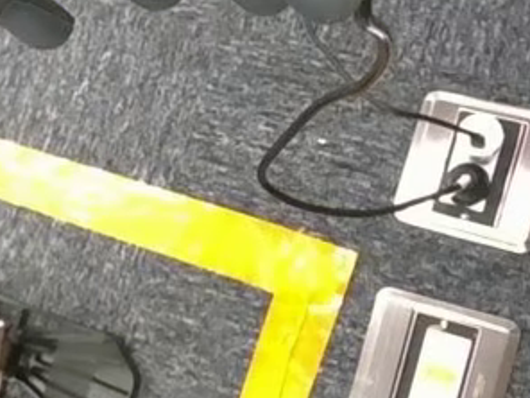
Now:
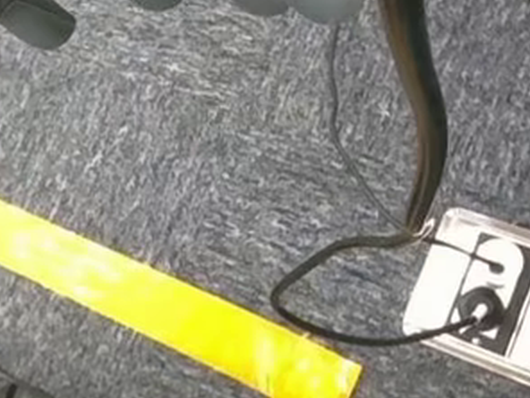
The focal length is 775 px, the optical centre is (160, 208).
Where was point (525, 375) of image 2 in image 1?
[514, 243]
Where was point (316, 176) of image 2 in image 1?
[298, 77]
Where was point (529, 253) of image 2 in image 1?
[508, 126]
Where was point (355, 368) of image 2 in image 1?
[351, 255]
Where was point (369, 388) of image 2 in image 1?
[367, 272]
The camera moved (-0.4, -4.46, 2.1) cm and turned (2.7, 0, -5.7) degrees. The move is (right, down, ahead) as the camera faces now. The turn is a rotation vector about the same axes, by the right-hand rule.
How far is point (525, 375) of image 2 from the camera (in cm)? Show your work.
Match in image 1: (514, 243)
Lens distortion: small
With the camera's turn undone = (514, 243) rotated by (-2.7, 0, 5.7) degrees = (508, 315)
Shift in y = 315 − 375 = -60 px
Pixels from centre = 315 − 208 = 107 px
Depth = (focal length × move down − pixels from centre × move ahead) / shift = (775 × (-4.46) − 107 × 2.1) / (-60) = (-3456.5 − 224.7) / (-60) = -3681.2 / (-60) = 61.4 cm
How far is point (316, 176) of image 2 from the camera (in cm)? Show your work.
Match in image 1: (298, 77)
Lens distortion: small
With the camera's turn undone = (298, 77) rotated by (-2.7, 0, 5.7) degrees = (308, 128)
Shift in y = 128 − 176 = -48 px
Pixels from centre = 128 − 208 = -80 px
Depth = (focal length × move down − pixels from centre × move ahead) / shift = (775 × (-4.46) − (-80) × 2.1) / (-48) = (-3456.5 − (-168)) / (-48) = -3288.5 / (-48) = 68.5 cm
